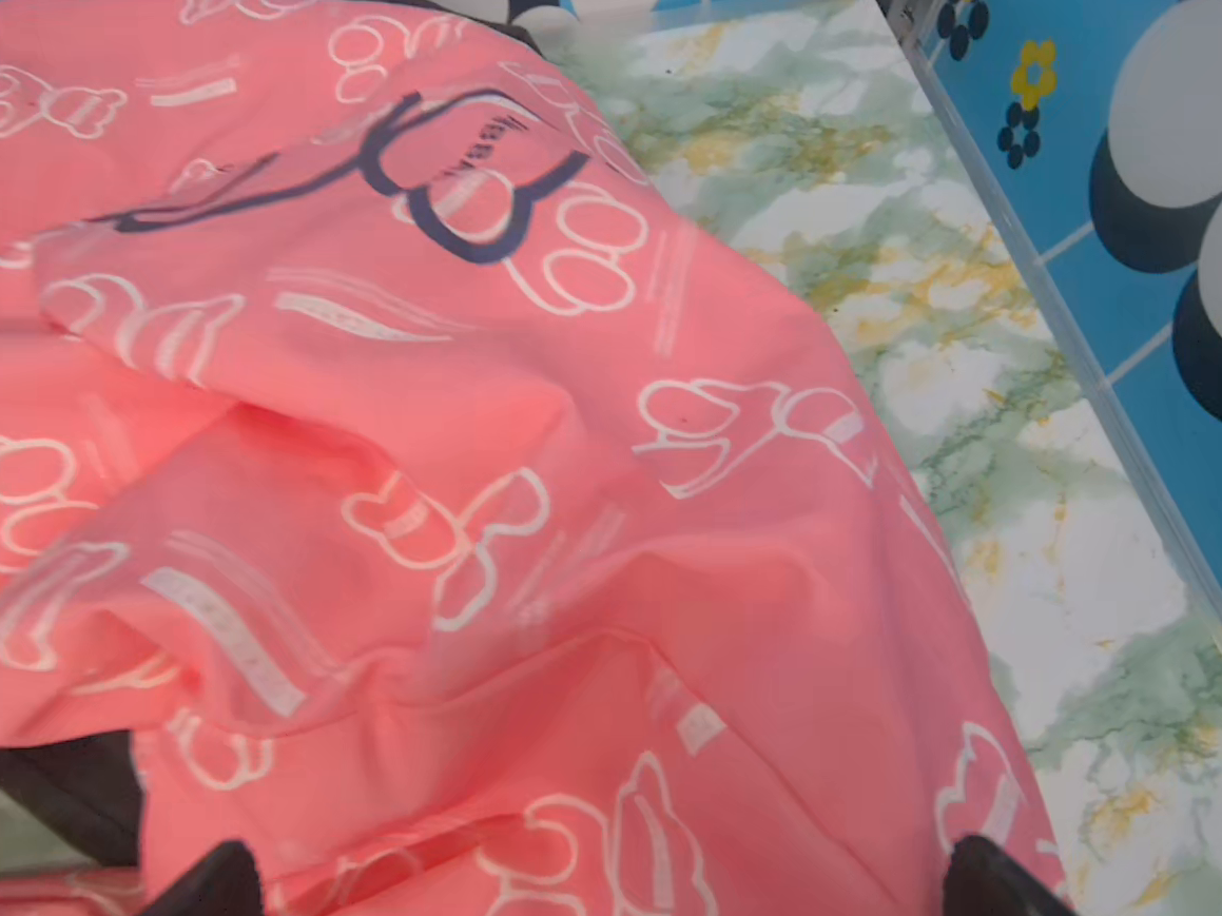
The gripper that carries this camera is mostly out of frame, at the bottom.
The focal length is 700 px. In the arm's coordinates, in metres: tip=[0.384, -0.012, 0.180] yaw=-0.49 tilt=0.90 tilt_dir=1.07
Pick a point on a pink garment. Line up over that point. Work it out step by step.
Pink garment: at (497, 589)
Spot straight below the gripper: (582, 857)
Gap right in the picture ≈ -0.017 m
Gap up in the picture ≈ 0.047 m
Picture right, in the arm's axes = (cos(yaw), sin(yaw)) = (cos(-0.49), sin(-0.49)) = (0.882, -0.471)
Picture up, in the arm's axes = (-sin(yaw), cos(yaw)) = (0.471, 0.882)
Move = gap right · picture right + gap up · picture up = -0.017 · (0.882, -0.471) + 0.047 · (0.471, 0.882) = (0.007, 0.049) m
Target = tip + move = (0.384, -0.012) + (0.007, 0.049) = (0.391, 0.037) m
Distance to move = √(0.007² + 0.049²) = 0.049 m
Lined up already (within 0.02 m)? 0.049 ≥ 0.02, so no
